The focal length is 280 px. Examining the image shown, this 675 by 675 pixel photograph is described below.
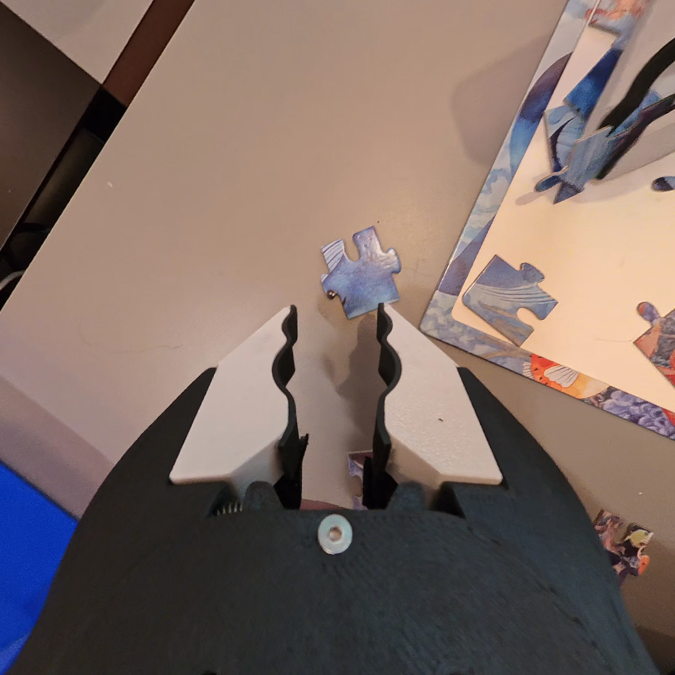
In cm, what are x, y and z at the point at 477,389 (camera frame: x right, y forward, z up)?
(4.2, 8.4, -1.5)

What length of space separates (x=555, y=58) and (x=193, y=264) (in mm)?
236

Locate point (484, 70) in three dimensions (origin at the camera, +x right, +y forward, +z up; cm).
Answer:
(8.2, 15.7, 14.8)

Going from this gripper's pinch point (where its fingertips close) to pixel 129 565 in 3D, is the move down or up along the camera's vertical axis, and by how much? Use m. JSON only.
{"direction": "down", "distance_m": 0.055}

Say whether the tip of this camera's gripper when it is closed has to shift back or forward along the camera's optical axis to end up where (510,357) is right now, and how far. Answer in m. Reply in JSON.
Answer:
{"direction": "forward", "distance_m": 0.021}

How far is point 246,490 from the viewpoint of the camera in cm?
6.4

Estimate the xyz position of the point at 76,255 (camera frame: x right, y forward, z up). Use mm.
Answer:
(-167, 182, 53)

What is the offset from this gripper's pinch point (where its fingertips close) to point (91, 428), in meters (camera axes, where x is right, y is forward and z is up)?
(-0.169, 0.043, -0.078)

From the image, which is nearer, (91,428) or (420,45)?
(420,45)

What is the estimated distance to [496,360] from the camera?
0.174 metres

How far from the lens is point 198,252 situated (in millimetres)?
177

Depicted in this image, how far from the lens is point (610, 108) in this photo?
0.419ft

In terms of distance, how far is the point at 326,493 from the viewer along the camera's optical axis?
7.47 inches

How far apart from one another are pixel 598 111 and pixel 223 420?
210 millimetres

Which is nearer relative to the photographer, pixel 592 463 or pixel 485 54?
pixel 485 54

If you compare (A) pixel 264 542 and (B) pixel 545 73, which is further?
(B) pixel 545 73

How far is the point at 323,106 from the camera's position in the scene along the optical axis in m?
0.164

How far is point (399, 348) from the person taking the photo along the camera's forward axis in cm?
10.1

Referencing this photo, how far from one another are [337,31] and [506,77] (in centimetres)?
9.8

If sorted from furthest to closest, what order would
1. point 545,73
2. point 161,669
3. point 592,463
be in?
point 592,463 > point 545,73 > point 161,669

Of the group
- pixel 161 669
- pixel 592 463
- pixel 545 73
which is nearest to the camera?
pixel 161 669

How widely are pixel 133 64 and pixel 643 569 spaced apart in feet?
1.461

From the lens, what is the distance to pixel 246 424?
0.242ft

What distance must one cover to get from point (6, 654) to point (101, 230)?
0.241 meters

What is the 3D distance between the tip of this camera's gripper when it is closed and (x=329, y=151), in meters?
0.095

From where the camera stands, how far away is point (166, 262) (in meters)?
0.179

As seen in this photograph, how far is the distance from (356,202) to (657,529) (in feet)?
0.909
